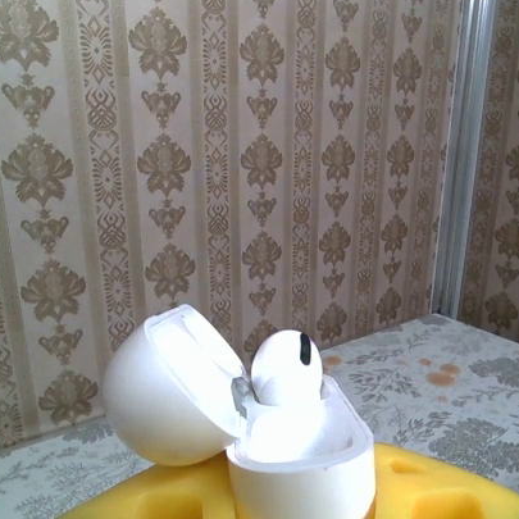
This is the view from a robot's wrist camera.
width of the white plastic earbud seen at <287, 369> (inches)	0.5
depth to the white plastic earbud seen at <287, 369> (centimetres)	8.2
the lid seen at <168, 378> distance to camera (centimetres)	6.2
